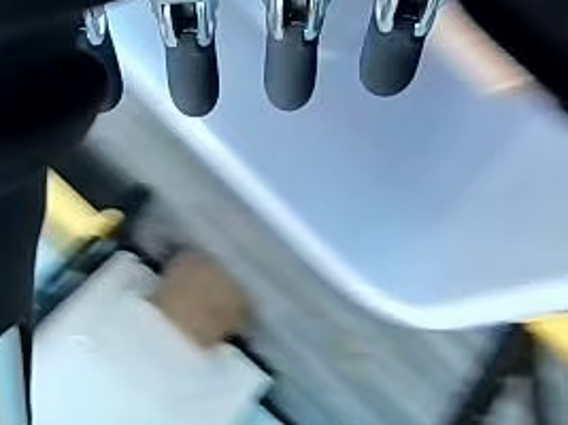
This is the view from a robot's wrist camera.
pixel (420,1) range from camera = 0.151m
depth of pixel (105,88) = 0.066m
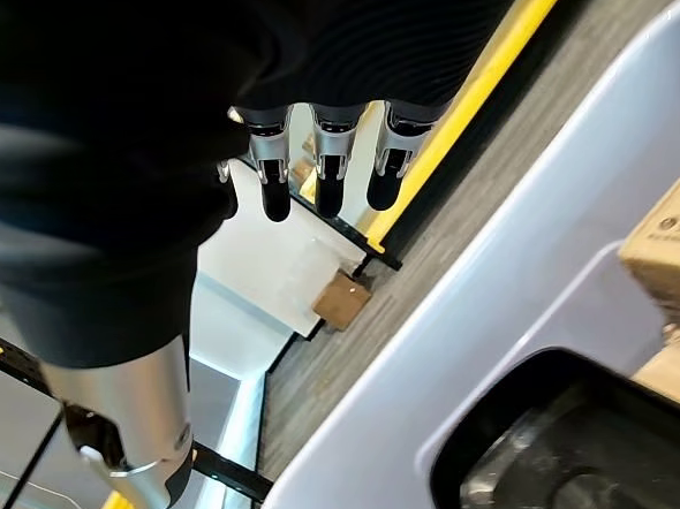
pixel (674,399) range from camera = 0.182m
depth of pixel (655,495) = 0.178m
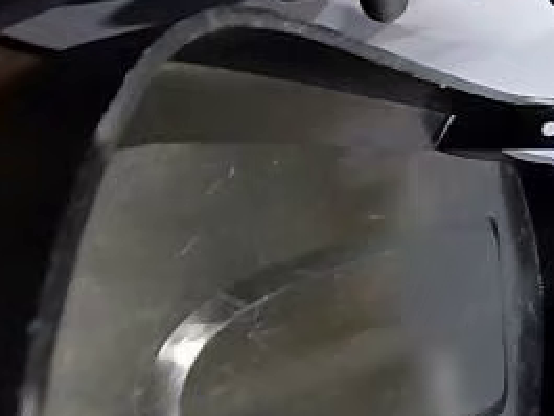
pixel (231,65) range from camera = 0.150m
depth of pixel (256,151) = 0.159m
